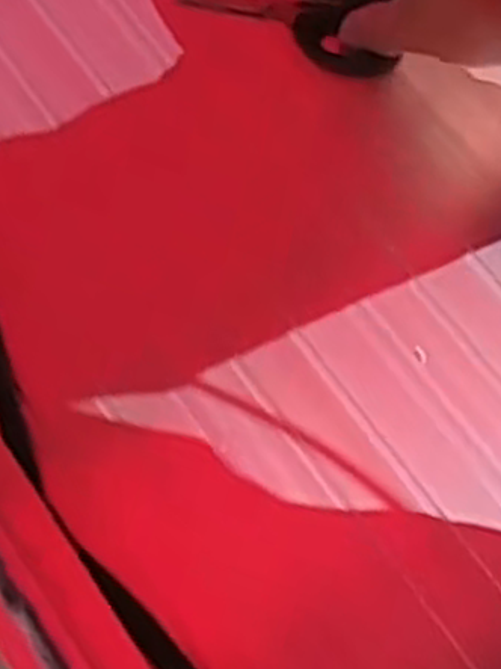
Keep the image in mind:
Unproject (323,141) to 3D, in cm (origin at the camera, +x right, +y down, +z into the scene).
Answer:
(3.6, -9.4, 55.1)

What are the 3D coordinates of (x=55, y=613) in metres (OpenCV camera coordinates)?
(-0.077, 0.110, 0.464)

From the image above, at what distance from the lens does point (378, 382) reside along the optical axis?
50.3cm

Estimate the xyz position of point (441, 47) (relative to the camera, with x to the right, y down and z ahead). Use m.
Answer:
(0.083, -0.124, 0.486)

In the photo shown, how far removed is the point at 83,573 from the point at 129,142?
0.669 feet

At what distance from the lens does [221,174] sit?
55.5 centimetres

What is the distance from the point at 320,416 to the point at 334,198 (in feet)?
0.38

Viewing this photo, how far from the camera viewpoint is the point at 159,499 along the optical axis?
19.16 inches

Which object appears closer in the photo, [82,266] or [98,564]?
[98,564]

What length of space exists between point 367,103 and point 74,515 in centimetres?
23.6

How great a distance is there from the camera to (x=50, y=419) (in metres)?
0.50

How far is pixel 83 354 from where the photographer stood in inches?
21.58

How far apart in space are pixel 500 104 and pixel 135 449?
0.23 m

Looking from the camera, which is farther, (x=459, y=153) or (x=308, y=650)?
(x=459, y=153)

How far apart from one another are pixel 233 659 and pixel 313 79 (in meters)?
0.27

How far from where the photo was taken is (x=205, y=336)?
1.837ft

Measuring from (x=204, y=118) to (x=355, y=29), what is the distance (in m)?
0.08

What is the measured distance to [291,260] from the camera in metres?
0.56

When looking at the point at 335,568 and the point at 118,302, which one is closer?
the point at 335,568

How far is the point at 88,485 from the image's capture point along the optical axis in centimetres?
48.8

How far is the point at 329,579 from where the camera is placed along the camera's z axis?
0.48 m
